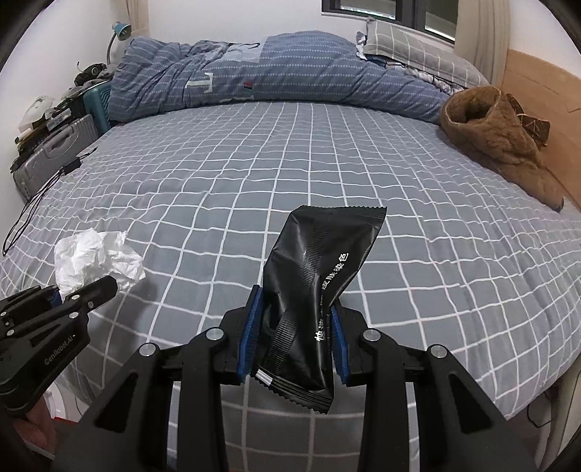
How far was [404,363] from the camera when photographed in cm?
6.0

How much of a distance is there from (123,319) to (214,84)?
0.84 m

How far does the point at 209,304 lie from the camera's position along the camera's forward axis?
193 millimetres

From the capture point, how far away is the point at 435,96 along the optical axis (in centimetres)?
63.1

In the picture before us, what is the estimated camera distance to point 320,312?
0.335ft

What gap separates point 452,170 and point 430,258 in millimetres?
313

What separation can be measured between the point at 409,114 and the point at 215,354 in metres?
0.94

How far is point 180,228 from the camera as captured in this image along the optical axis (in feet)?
0.86

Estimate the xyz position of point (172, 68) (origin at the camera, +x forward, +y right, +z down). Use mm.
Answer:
(662, -499, -700)

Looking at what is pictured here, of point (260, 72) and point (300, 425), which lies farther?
point (260, 72)

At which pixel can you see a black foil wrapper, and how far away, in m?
(316, 288), 0.109 m

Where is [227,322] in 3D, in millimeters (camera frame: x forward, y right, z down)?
(84, -26, 35)

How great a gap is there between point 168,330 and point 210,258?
0.296ft

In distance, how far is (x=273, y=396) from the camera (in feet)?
0.44

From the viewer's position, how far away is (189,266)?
0.739ft

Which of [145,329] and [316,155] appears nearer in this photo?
[145,329]

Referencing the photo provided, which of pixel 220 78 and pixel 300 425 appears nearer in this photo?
pixel 300 425

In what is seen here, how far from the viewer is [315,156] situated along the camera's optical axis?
1.330ft
